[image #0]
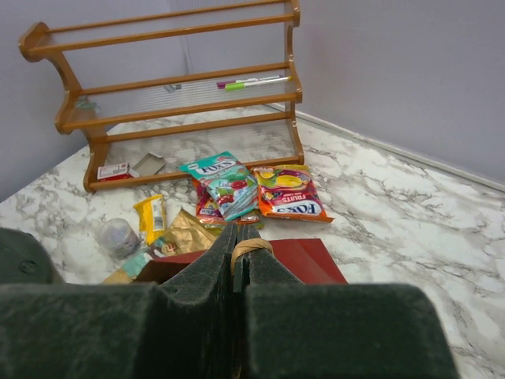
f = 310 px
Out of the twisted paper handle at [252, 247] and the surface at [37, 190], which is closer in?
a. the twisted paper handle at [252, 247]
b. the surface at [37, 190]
a.

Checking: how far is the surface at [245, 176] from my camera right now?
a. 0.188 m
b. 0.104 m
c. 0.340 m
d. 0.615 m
d.

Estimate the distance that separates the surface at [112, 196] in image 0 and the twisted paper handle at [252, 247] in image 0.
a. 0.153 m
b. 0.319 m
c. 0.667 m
c.

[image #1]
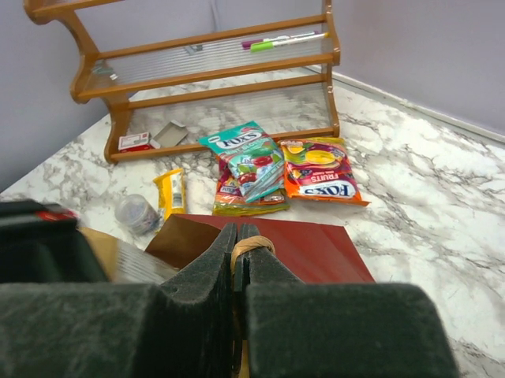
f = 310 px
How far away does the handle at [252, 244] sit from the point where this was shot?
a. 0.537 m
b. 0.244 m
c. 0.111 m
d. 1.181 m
c.

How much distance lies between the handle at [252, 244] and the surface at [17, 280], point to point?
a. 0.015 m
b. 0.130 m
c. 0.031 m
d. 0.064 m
b.

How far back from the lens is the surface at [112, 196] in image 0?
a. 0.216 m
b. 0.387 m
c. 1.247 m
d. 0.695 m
d.

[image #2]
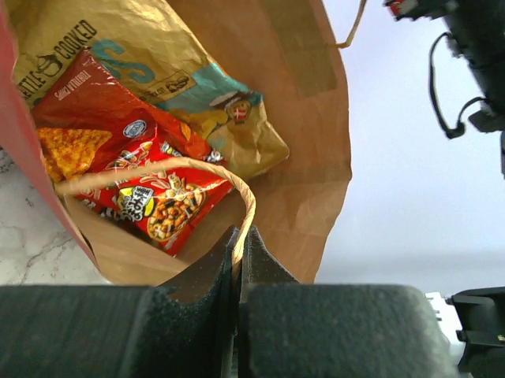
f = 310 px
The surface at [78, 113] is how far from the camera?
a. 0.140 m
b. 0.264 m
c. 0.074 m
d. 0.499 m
b.

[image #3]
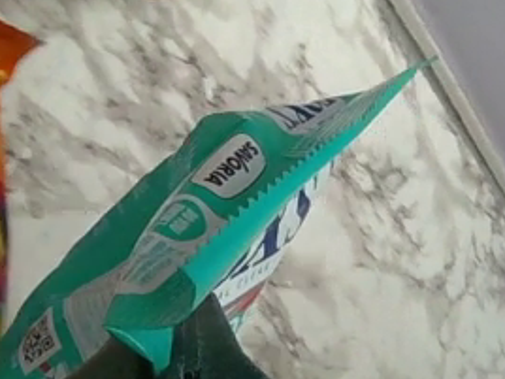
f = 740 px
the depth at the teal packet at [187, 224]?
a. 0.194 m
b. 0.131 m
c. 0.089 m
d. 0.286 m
b.

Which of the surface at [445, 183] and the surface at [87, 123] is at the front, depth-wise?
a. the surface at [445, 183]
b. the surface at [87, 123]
b.

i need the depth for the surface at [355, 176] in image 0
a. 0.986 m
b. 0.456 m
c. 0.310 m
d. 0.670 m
d.

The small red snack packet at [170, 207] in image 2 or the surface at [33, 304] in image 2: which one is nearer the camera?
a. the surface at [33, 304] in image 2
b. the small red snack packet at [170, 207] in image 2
a.

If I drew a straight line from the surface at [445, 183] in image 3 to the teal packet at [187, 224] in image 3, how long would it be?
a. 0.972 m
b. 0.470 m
b.

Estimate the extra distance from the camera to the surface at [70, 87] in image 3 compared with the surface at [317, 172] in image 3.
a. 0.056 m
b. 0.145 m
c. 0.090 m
b.

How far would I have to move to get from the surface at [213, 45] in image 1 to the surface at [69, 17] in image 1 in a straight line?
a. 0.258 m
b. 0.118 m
a.

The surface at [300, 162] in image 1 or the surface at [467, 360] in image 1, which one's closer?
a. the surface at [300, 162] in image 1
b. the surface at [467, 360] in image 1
b.

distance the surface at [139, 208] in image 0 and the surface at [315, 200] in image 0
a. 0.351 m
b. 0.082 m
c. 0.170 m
a.

